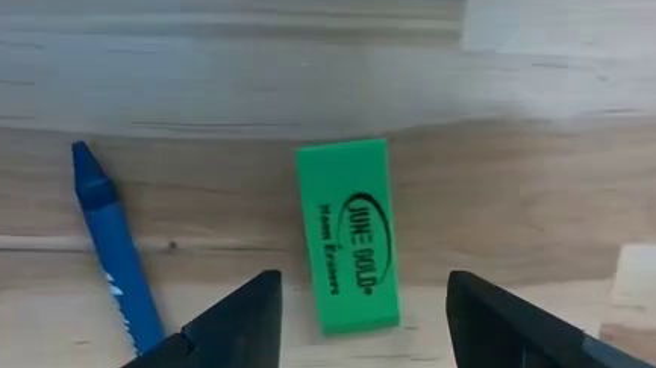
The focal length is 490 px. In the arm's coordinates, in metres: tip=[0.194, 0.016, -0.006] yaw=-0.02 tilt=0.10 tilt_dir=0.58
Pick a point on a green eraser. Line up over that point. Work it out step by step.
Green eraser: pixel (344, 168)
Going straight down, the gripper lands at: (370, 286)
Error right in the picture ≈ -0.007 m
Error up in the picture ≈ 0.028 m
Picture right, in the arm's axes = (cos(yaw), sin(yaw)) = (cos(-0.02), sin(-0.02)) = (1.000, -0.020)
Picture up, in the arm's axes = (-sin(yaw), cos(yaw)) = (0.020, 1.000)
Move = error right * picture right + error up * picture up = -0.007 * (1.000, -0.020) + 0.028 * (0.020, 1.000) = (-0.006, 0.028) m
New position = tip + move = (0.194, 0.016) + (-0.006, 0.028) = (0.188, 0.044) m
Length of the move = sqrt((-0.006)^2 + 0.028^2) = 0.029 m
Lined up before moving (within 0.02 m)? 0.029 >= 0.02, so no
